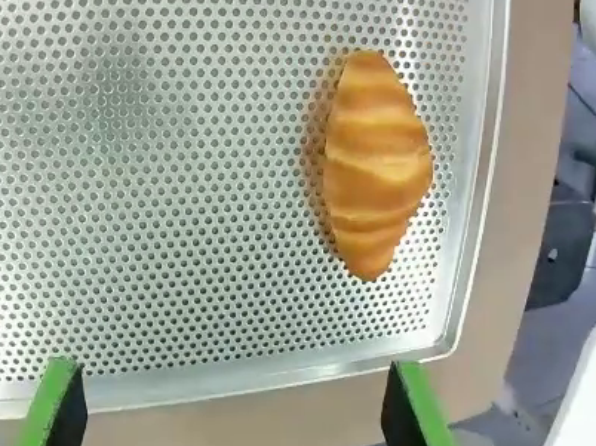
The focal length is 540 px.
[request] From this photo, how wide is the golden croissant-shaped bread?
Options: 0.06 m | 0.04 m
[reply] 0.06 m
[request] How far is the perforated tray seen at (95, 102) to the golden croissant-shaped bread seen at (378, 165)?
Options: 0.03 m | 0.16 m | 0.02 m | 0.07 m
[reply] 0.16 m
